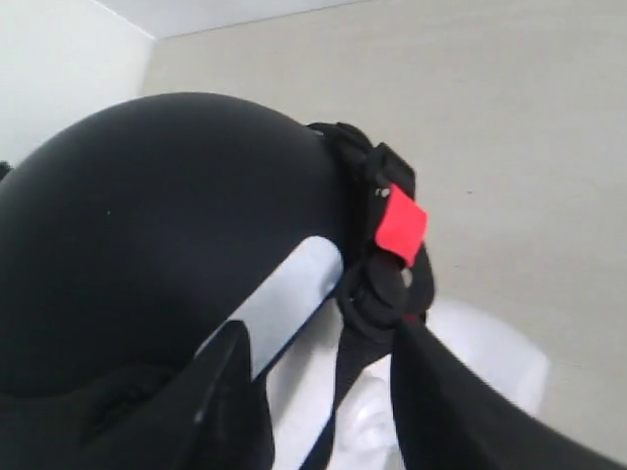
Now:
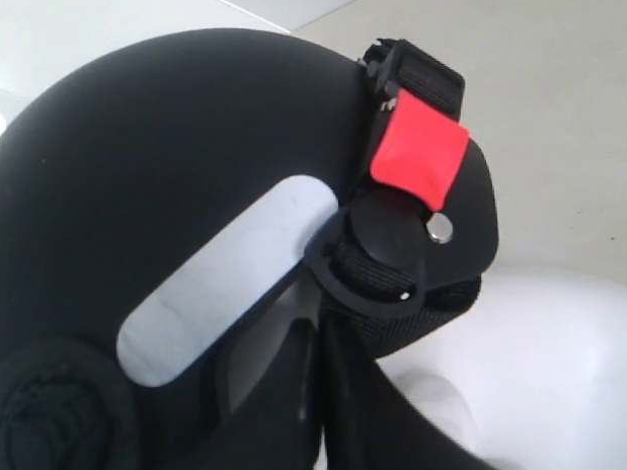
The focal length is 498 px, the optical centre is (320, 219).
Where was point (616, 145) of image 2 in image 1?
[460, 199]
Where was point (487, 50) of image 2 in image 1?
[362, 104]
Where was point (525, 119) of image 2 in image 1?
hidden
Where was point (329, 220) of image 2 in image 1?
[341, 277]
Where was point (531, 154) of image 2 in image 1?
hidden
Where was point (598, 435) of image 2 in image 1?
hidden
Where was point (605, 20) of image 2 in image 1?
[455, 100]
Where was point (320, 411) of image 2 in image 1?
on the gripper
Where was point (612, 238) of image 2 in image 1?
[455, 271]
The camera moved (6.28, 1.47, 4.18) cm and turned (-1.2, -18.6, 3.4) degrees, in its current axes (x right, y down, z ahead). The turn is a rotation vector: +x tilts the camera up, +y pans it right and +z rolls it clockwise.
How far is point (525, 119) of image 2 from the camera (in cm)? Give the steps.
Same point in image 1: hidden, so can't triangulate
Estimated depth: about 47.0 cm
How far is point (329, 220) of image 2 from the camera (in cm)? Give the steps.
Same point in image 1: (341, 277)
Lens distortion: small
Corrected for the turn = (341, 277) rotated by (1.2, 18.6, -3.4) degrees = (514, 264)
Parallax in x = 514 - 329 = 185 px
Pixels from centre = 514 - 320 = 194 px
Depth = (focal length * move right - pixels from centre * move ahead) / parallax = (498 * 6.28 - 194 * 4.18) / 185 = (3127.44 - 810.92) / 185 = 2316.52 / 185 = 12.5 cm
